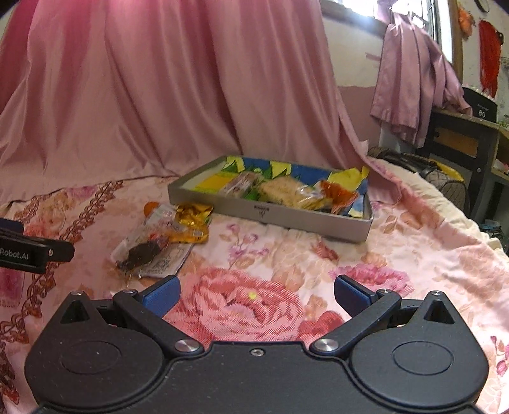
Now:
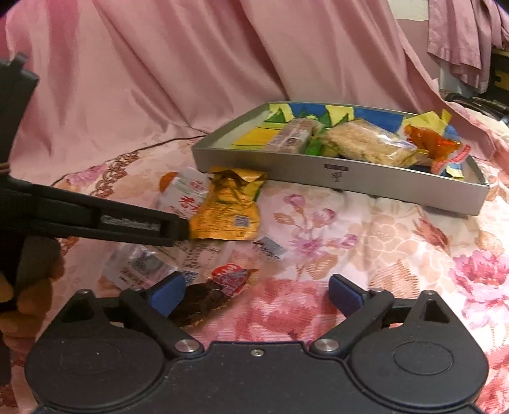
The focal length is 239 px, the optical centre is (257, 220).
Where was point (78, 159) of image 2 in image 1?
[70, 177]
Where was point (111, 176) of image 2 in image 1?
[102, 197]
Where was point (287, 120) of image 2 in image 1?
[239, 171]
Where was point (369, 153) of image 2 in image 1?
[286, 199]
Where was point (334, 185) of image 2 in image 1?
[261, 219]
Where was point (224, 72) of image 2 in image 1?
[196, 126]
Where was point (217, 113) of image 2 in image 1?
[186, 159]
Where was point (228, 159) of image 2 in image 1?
[193, 197]
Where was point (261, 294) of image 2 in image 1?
[207, 274]
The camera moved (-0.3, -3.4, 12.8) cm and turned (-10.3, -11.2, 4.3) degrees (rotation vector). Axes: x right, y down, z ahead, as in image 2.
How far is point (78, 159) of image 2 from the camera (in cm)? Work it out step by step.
In image 1: (70, 177)
Lens distortion: too large to triangulate
Depth: about 39.6 cm
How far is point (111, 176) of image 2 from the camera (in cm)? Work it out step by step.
In image 1: (102, 197)
Lens distortion: too large to triangulate
Depth: about 33.0 cm
